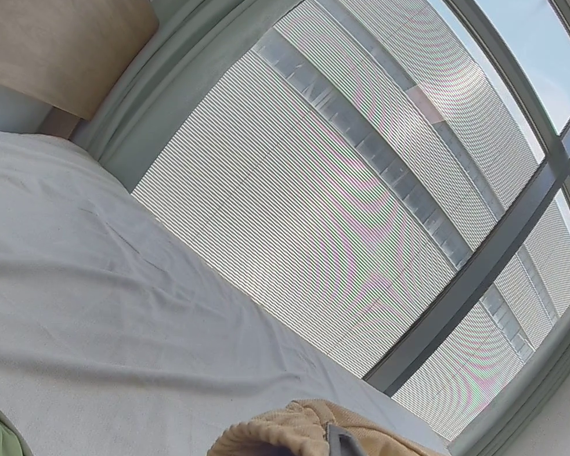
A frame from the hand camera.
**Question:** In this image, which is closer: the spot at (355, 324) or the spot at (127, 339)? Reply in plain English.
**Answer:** Between the spot at (355, 324) and the spot at (127, 339), the one that comes first in depth is the spot at (127, 339).

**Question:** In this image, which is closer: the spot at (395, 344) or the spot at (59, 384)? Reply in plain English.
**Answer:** Between the spot at (395, 344) and the spot at (59, 384), the one that comes first in depth is the spot at (59, 384).

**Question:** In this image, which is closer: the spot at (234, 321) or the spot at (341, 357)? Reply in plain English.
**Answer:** Between the spot at (234, 321) and the spot at (341, 357), the one that comes first in depth is the spot at (234, 321).

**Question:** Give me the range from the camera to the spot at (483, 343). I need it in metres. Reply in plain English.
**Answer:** The z-distance from the camera to the spot at (483, 343) is 1.31m.

